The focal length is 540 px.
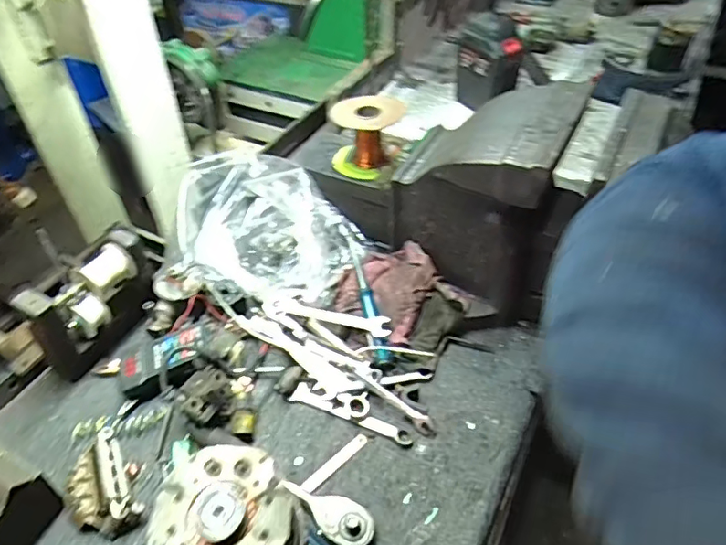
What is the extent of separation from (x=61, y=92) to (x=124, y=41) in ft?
1.051

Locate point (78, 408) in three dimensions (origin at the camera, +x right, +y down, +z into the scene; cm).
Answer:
(-35.8, 17.1, 66.6)

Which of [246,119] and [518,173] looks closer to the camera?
[518,173]

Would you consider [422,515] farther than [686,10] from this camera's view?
No

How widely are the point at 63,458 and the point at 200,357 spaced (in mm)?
199

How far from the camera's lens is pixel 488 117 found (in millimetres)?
647

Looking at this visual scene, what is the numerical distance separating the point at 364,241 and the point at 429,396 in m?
0.229

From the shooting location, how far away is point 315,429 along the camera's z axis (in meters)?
0.650

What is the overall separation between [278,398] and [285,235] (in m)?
0.234

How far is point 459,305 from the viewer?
0.711 meters

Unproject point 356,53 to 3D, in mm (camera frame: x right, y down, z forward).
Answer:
(-18, -572, 1425)

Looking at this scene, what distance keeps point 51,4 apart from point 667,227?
1021mm

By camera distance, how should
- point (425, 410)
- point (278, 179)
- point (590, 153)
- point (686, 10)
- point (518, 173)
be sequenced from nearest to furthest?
point (518, 173), point (425, 410), point (278, 179), point (590, 153), point (686, 10)

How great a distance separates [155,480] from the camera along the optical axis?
597 millimetres

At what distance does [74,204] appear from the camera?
1.140 metres

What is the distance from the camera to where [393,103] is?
74.0 centimetres

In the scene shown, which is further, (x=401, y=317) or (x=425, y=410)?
(x=401, y=317)

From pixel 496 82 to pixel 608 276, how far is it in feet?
2.979

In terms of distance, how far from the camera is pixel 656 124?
59.3 cm

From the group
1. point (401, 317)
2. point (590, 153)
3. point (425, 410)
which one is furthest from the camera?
point (590, 153)

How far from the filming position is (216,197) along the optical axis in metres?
0.798

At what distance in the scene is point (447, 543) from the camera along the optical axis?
55.8cm

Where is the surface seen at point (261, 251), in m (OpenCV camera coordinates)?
(-0.156, -0.032, 0.830)
